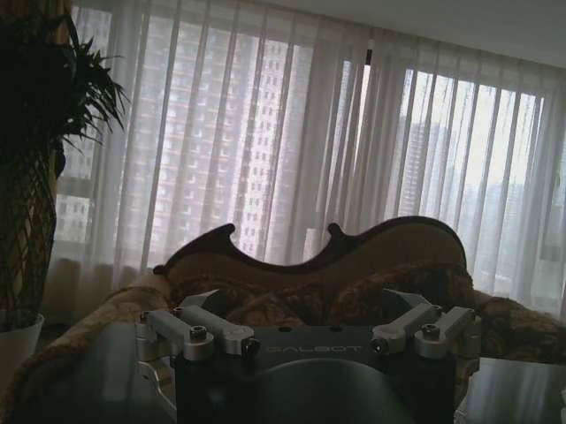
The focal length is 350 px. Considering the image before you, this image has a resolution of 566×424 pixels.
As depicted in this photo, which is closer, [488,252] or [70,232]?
[70,232]

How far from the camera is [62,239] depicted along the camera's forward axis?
7.260 ft

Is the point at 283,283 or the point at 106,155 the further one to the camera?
the point at 106,155

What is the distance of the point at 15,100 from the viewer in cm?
140.4

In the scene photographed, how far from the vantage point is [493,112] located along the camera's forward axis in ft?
8.37

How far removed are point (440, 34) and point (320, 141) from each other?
1.01m

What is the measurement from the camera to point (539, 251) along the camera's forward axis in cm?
263.7

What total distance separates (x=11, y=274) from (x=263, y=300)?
1.17 m

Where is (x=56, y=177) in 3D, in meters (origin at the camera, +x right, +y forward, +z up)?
(-1.137, 1.717, 0.189)

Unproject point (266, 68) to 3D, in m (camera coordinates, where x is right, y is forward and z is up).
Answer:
(-0.122, 2.300, 0.971)

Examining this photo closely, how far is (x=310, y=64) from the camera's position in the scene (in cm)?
234.1

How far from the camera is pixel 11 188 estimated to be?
59.28 inches

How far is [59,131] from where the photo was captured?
1.54 metres

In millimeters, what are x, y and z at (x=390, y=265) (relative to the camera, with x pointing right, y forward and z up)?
(531, 1755, -254)

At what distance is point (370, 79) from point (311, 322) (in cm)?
174.5

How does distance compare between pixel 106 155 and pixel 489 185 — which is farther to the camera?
pixel 489 185

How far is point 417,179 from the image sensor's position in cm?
250.0

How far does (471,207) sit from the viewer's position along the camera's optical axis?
2553 mm

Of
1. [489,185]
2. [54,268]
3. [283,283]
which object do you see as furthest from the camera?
[489,185]

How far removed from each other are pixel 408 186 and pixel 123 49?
82.86 inches

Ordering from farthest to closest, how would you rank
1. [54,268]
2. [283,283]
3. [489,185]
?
[489,185] > [54,268] > [283,283]

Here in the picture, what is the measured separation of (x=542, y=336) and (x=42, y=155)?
7.077 ft

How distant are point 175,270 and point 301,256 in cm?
94.5
